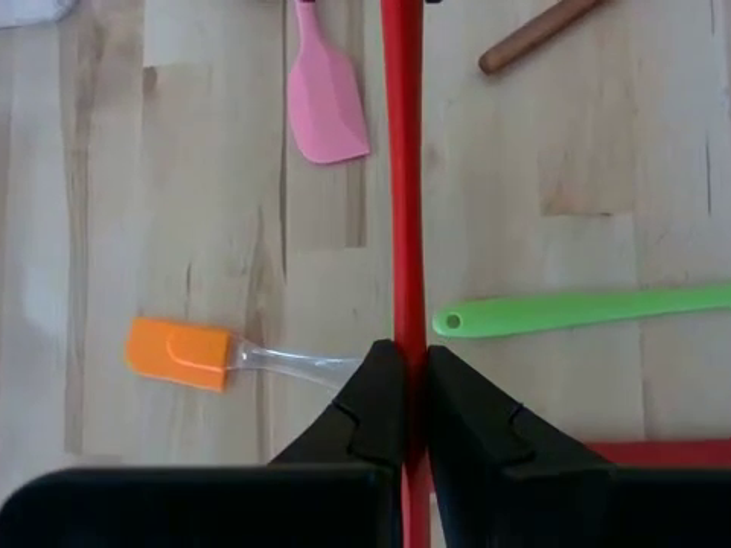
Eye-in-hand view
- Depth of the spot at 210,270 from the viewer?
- 27.0 cm.
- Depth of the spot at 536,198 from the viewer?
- 24.5 cm.
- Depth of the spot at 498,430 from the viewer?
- 6.7 cm.
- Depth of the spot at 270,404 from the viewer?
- 25.8 cm.
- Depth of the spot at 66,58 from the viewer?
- 29.6 cm.
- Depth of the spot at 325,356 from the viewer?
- 25.6 cm.
